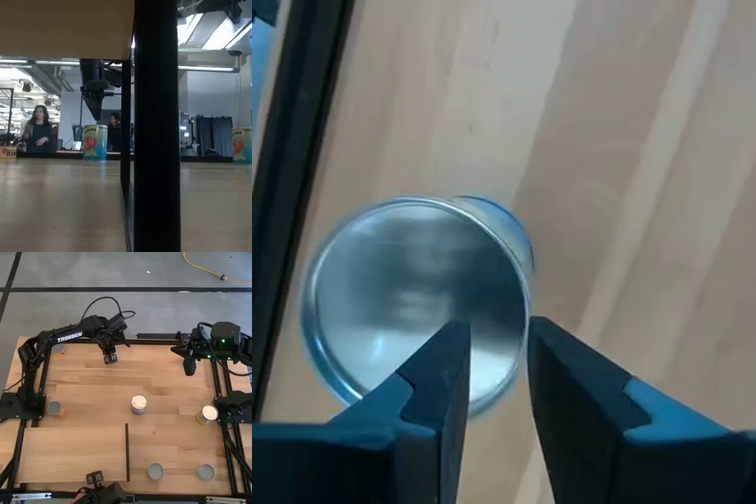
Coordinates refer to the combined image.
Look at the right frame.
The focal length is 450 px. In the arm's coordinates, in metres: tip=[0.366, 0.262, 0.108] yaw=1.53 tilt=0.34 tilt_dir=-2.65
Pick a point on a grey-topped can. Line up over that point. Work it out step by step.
Grey-topped can: at (418, 325)
Going straight down, the gripper lands at: (502, 320)
Error right in the image ≈ -0.025 m
Error up in the image ≈ -0.003 m
Image right, in the arm's axes = (cos(yaw), sin(yaw)) = (cos(1.53), sin(1.53)) = (0.041, 0.999)
Image up, in the arm's axes = (-sin(yaw), cos(yaw)) = (-0.999, 0.041)
Move = error right · image right + error up · image up = -0.025 · (0.041, 0.999) + (-0.003) · (-0.999, 0.041) = (0.002, -0.025) m
Goal = tip + move = (0.366, 0.262) + (0.002, -0.025) = (0.368, 0.237) m
Distance to move = √(0.002² + (-0.025)²) = 0.025 m
Already lined up (within 0.02 m)? 0.025 ≥ 0.02, so no
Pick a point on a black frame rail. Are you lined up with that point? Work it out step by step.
Black frame rail: at (290, 210)
Going straight down, the gripper lands at: (502, 320)
Error right in the image ≈ -0.110 m
Error up in the image ≈ 0.036 m
Image right, in the arm's axes = (cos(yaw), sin(yaw)) = (cos(1.53), sin(1.53)) = (0.041, 0.999)
Image up, in the arm's axes = (-sin(yaw), cos(yaw)) = (-0.999, 0.041)
Move = error right · image right + error up · image up = -0.110 · (0.041, 0.999) + 0.036 · (-0.999, 0.041) = (-0.040, -0.108) m
Goal = tip + move = (0.366, 0.262) + (-0.040, -0.108) = (0.326, 0.154) m
Distance to move = √((-0.040)² + (-0.108)²) = 0.115 m
Lined up (within 0.02 m)? 0.115 ≥ 0.02, so no
